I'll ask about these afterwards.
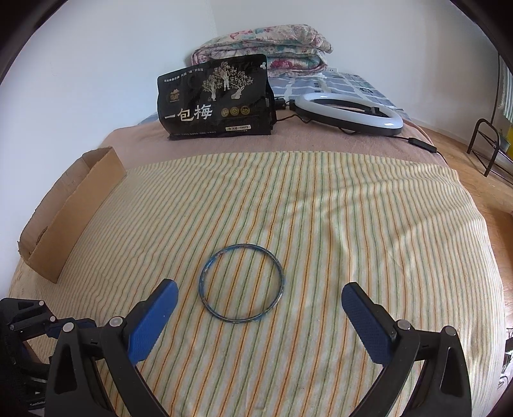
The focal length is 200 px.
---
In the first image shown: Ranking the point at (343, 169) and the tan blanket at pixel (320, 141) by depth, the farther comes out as the tan blanket at pixel (320, 141).
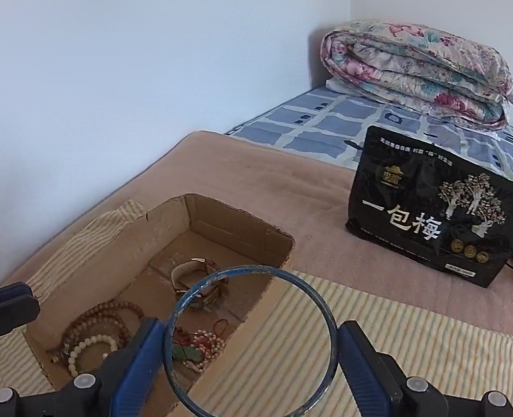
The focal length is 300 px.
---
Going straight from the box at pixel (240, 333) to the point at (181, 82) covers 519 millimeters.
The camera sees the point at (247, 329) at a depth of 261 millimeters.
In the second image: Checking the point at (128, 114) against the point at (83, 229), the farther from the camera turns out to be the point at (128, 114).
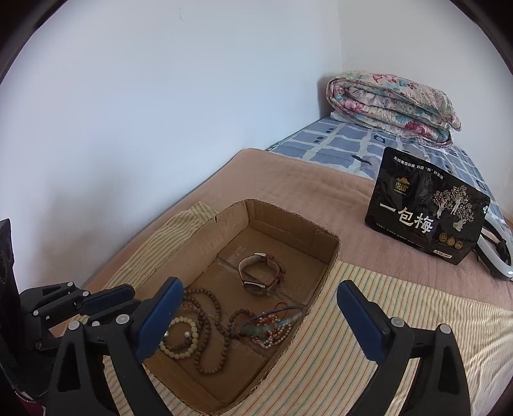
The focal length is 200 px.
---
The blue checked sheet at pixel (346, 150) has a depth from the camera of 600 millimeters.
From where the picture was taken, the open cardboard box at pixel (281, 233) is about 303 millimeters away.
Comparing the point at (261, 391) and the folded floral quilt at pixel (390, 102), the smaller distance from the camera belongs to the point at (261, 391).
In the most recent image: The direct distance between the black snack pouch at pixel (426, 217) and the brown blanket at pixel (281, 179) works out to 330 millimeters.
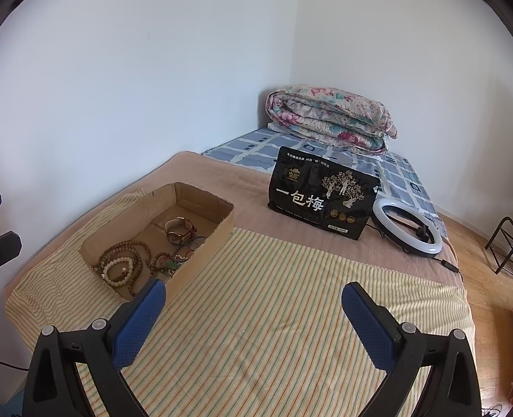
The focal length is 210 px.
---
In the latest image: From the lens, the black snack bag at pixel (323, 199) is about 449 millimeters away.
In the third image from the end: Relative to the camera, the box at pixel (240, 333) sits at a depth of 239 millimeters.
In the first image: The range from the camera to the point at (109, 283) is 165 millimeters.
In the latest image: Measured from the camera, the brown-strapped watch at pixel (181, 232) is 393 millimeters away.
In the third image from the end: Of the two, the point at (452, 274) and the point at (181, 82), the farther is the point at (181, 82).
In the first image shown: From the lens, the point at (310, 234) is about 176 millimeters away.
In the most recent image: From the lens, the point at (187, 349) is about 225 millimeters away.
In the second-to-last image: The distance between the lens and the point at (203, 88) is 376 millimeters.
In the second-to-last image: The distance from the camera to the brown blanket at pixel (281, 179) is 462 millimeters.
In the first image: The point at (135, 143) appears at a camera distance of 420 millimeters.
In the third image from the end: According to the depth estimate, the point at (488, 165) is 645 millimeters from the camera.
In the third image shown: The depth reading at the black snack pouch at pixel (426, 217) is 243 millimeters.
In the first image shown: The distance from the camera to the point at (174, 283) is 102 millimeters.
